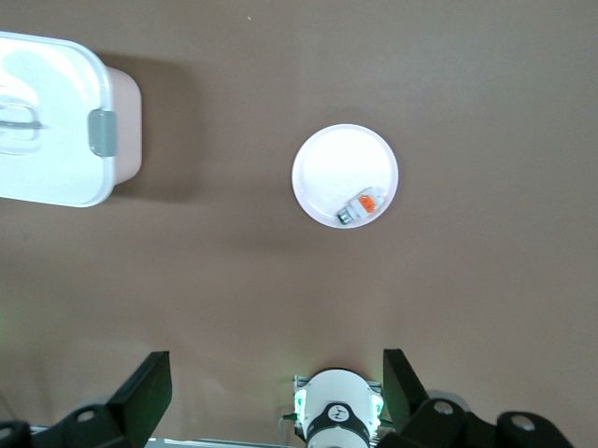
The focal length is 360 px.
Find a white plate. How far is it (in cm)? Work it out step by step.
Position in the image: (346, 159)
Endpoints: (308, 139), (382, 213)
Size in the image = sqrt((382 - 308)^2 + (213 - 139)^2) = 105 px
Real size: about 18.4 cm
Distance = focal length * real size / size in the image = 360 * 18.4 / 105 = 63.1 cm
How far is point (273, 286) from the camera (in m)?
0.727
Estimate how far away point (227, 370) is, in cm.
79.6
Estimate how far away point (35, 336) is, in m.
0.829
